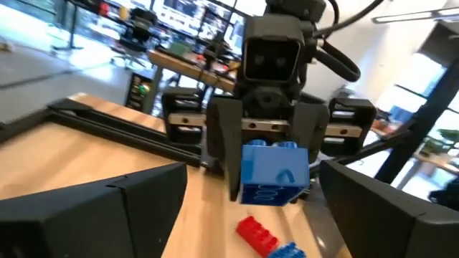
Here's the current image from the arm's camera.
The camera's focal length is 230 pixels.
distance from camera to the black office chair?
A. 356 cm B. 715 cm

A

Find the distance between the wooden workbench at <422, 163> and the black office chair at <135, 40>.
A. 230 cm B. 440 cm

B

